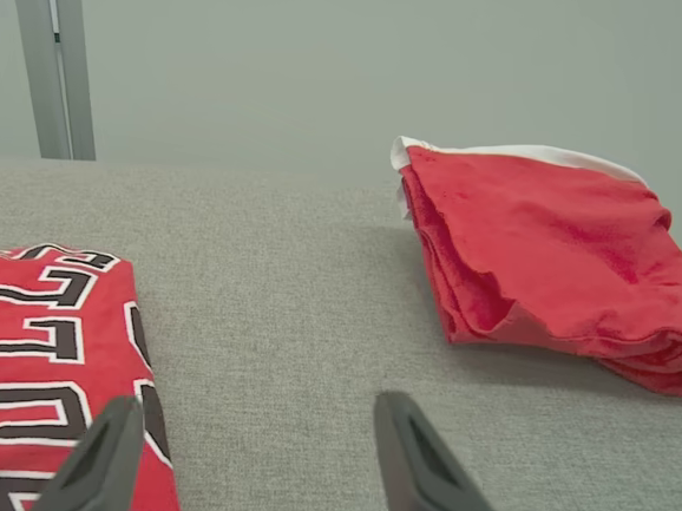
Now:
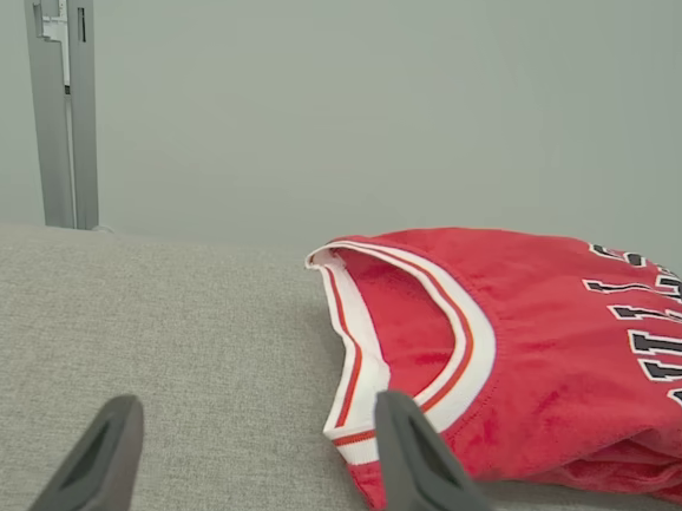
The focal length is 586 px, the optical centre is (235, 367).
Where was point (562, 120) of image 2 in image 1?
[571, 30]
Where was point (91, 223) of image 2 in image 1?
[87, 157]
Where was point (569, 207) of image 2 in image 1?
[580, 124]
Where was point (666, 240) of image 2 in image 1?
out of view
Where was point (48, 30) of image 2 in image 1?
out of view
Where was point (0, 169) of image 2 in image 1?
out of view
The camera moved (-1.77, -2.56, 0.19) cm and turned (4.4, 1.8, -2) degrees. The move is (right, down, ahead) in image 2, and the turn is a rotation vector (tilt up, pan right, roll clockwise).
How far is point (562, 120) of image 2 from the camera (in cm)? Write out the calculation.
Match in image 1: (571, 30)
Lens distortion: too large to triangulate
Estimated depth ≈ 71.6 cm
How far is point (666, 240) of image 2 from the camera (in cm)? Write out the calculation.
Match in image 1: out of view, so can't triangulate
Estimated depth ≈ 79.7 cm
